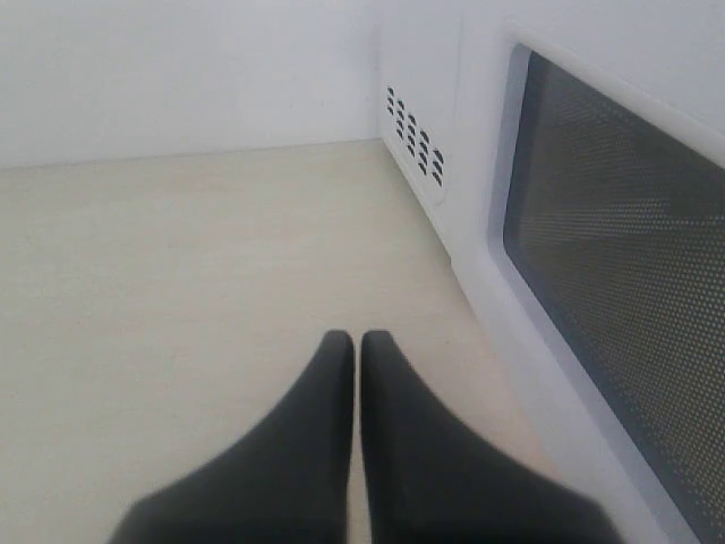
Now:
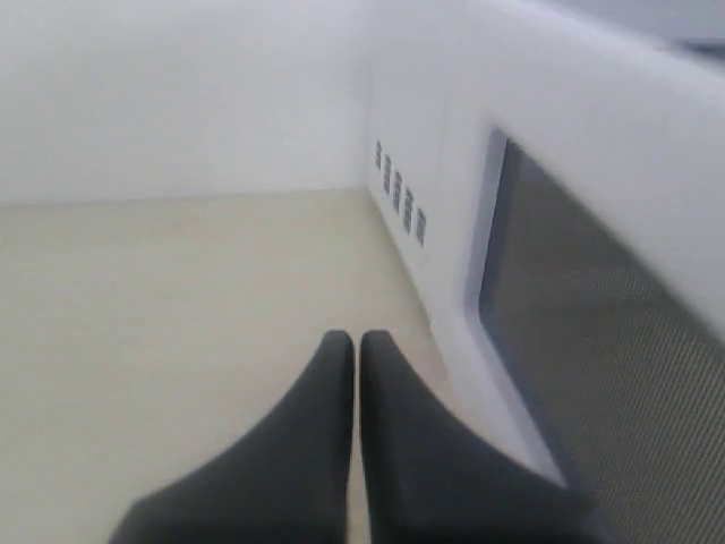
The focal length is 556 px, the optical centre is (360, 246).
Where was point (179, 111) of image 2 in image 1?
[184, 64]
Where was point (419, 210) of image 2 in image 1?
[435, 149]
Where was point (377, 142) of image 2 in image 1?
[389, 88]
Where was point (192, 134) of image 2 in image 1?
[198, 88]
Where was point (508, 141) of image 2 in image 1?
[532, 55]
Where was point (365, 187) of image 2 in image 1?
[378, 137]
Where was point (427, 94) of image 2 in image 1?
[440, 23]
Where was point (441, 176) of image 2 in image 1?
[458, 108]
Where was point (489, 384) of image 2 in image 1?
[517, 313]
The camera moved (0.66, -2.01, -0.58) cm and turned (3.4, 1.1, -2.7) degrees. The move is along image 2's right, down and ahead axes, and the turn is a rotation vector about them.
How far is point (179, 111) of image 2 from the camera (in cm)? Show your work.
In image 1: (184, 64)
Lens distortion: small
With the camera's turn undone = (184, 64) rotated by (-3.4, -1.1, 2.7) degrees = (183, 91)
Disparity in y = 91 - 111 = -20 px
Pixels from centre = 91 - 246 = -155 px
Depth = (focal length * move down - pixels from centre * move ahead) / disparity = (556 * (-2.01) - (-155) * (-0.58)) / (-20) = (-1117.56 - 89.9) / (-20) = -1207.46 / (-20) = 60.4 cm
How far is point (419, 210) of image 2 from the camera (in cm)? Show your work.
In image 1: (435, 149)
Lens distortion: small
With the camera's turn undone = (435, 149) rotated by (-3.4, -1.1, 2.7) degrees = (427, 186)
Disparity in y = 186 - 210 = -24 px
Pixels from centre = 186 - 246 = -60 px
Depth = (focal length * move down - pixels from centre * move ahead) / disparity = (556 * (-2.01) - (-60) * (-0.58)) / (-24) = (-1117.56 - 34.8) / (-24) = -1152.36 / (-24) = 48.0 cm
